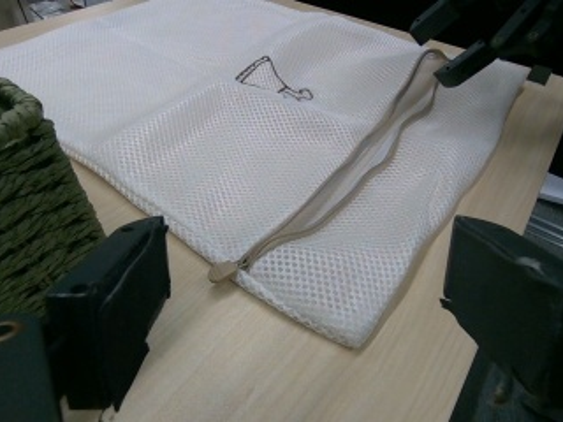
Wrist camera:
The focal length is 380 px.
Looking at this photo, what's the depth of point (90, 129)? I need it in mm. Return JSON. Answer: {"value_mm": 313}
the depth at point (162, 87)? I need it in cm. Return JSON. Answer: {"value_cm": 37.3}
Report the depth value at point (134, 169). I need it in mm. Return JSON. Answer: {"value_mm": 274}
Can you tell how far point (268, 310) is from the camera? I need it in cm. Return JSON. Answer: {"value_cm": 20.7}
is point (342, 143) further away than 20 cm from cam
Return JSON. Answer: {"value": true}
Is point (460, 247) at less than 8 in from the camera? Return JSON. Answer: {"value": true}
